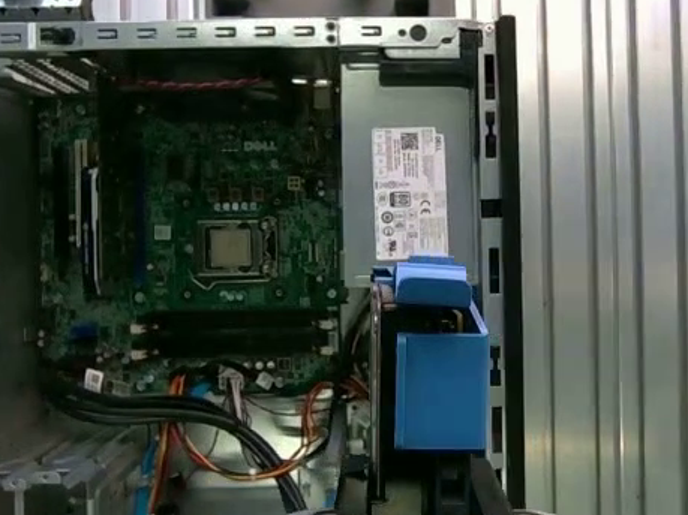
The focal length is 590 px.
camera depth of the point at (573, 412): 20 in.
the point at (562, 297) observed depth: 20 in.
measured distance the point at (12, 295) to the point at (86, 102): 6 in.
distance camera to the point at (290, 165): 19 in.
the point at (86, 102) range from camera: 19 in.
